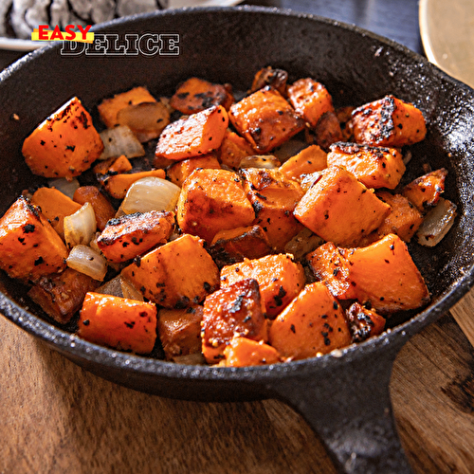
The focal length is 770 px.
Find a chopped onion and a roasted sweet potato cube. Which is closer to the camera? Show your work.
Chopped onion: pixel (150, 195), depth ≈ 33.6 cm
Roasted sweet potato cube: pixel (174, 273), depth ≈ 30.3 cm
Compare the depths: 30.3 < 33.6
Closer to the camera: roasted sweet potato cube
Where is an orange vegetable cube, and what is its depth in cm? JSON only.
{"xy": [118, 322], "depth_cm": 28.9}
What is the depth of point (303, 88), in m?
0.39
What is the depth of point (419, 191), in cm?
34.1
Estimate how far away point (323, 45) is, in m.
0.40
